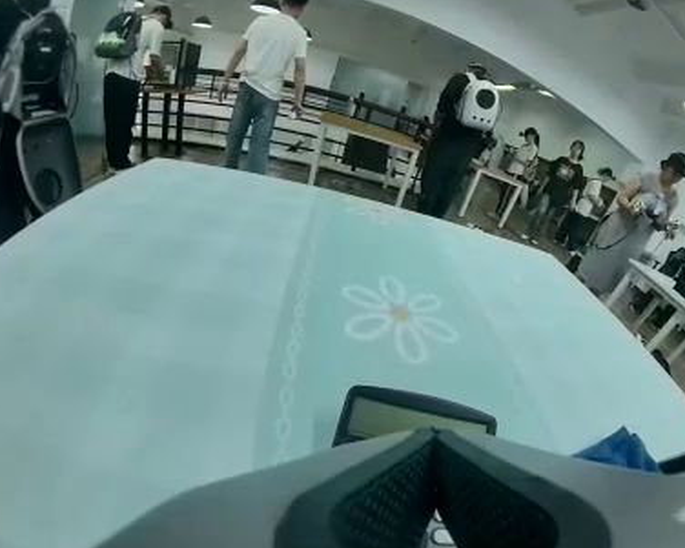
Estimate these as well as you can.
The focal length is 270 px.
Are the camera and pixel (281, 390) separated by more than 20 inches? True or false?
False.
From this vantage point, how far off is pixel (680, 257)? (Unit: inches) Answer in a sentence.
The range from the camera to pixel (680, 257) is 82.9 inches.
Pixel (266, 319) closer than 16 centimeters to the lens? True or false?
False.
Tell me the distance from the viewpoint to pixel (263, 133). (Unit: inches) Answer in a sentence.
In camera coordinates, pixel (263, 133) has a depth of 84.9 inches.
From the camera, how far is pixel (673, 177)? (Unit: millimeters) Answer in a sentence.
Pixel (673, 177) lies at roughly 1014 millimeters from the camera.
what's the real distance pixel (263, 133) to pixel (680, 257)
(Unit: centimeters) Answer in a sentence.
From pixel (263, 133) to pixel (680, 257) it is 563.9 centimeters.
